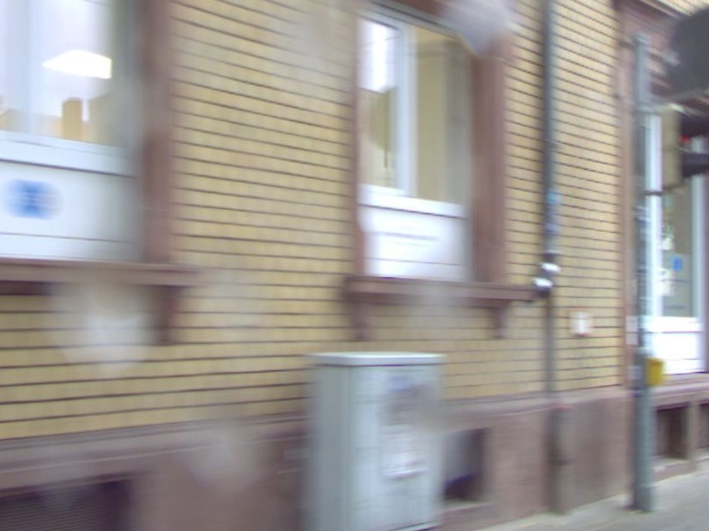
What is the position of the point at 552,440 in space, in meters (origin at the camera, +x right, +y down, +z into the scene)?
(1.42, 1.23, 7.09)

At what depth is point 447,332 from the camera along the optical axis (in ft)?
21.0

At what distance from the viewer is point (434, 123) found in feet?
24.5

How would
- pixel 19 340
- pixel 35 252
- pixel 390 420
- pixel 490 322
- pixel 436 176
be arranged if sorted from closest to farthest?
pixel 19 340 < pixel 35 252 < pixel 390 420 < pixel 490 322 < pixel 436 176

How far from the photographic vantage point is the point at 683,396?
8.68 metres

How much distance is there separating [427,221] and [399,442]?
1.94 meters

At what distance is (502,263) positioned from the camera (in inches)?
270

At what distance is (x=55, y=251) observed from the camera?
436 centimetres

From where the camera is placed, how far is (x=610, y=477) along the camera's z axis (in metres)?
7.65

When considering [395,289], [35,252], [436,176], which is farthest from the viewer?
[436,176]

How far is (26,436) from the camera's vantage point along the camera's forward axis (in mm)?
3972

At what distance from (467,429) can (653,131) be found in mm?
2732

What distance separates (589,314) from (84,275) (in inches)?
182

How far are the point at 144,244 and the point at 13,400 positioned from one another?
107cm

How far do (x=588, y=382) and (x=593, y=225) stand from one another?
120 centimetres

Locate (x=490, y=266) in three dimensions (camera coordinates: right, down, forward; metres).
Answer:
(0.94, 0.02, 6.90)

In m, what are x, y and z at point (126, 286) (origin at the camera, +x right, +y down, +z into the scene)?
(-1.10, 0.09, 4.45)

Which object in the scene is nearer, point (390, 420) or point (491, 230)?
point (390, 420)

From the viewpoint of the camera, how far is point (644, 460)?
291 inches

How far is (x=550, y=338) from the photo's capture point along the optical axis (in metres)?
7.38

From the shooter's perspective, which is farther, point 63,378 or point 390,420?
point 390,420

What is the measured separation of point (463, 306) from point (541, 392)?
1095 mm

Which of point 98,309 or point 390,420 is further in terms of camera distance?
point 390,420
